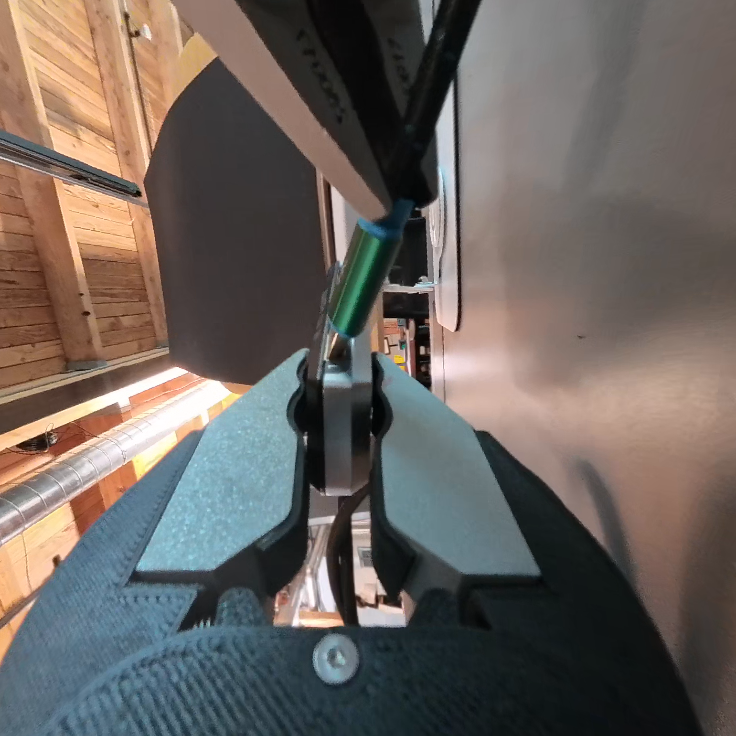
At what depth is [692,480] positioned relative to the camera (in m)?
0.082

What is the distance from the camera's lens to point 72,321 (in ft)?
9.485

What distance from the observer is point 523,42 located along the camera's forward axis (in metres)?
0.168

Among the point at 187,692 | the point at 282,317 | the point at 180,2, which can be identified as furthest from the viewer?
the point at 282,317

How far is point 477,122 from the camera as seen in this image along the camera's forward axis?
0.252 meters

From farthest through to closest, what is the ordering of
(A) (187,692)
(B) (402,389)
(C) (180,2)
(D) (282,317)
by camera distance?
(D) (282,317) → (B) (402,389) → (C) (180,2) → (A) (187,692)

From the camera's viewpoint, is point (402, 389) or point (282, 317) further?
point (282, 317)

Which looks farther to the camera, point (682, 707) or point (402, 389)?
point (402, 389)

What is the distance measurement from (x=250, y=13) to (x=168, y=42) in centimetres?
644.8

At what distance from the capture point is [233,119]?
1.121 ft

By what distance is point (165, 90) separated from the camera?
4.826 meters

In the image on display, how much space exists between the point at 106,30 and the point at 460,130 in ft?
16.928

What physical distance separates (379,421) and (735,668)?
0.083 metres

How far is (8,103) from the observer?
2617 millimetres

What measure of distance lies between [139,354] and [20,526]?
2316mm

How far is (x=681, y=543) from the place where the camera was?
84mm

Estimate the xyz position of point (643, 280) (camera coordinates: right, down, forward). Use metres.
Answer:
(0.063, -0.020, 0.096)

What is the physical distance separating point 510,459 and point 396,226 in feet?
0.189

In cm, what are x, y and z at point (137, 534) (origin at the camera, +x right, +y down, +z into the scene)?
(-4.2, 3.0, 6.5)

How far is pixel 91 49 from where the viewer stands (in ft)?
11.925

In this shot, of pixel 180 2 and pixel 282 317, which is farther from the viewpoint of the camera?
pixel 282 317

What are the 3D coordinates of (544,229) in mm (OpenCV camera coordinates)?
(65, -51, 153)

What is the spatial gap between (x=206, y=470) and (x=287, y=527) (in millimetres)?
24
